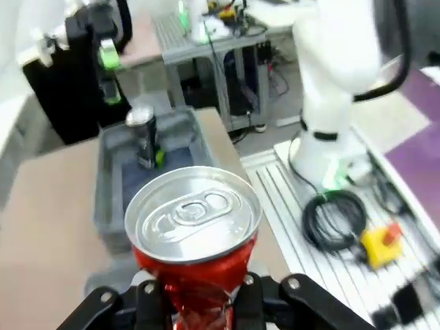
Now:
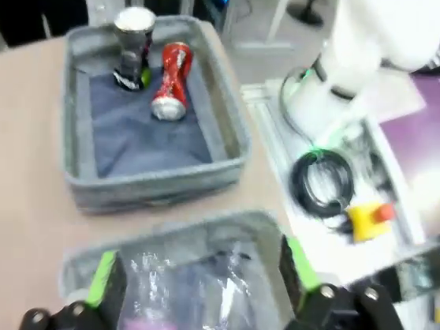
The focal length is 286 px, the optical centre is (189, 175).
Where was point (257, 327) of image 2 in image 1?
out of view
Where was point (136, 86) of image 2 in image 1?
[152, 164]
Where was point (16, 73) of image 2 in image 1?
[70, 165]
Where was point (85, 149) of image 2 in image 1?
[116, 212]
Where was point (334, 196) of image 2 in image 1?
[347, 229]
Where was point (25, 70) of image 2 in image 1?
[76, 163]
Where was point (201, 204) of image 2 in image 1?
hidden
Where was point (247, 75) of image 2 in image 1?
hidden
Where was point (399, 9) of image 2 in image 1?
[330, 42]
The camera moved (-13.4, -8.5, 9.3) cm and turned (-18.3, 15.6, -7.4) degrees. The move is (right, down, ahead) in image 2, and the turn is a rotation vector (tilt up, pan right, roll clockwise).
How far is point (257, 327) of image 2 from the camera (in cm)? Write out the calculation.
Match in image 1: out of view, so can't triangulate
Depth by eye ≈ 30.9 cm
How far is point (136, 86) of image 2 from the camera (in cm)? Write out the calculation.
Match in image 1: (152, 164)
Lens distortion: too large to triangulate
Depth by eye ≈ 43.4 cm
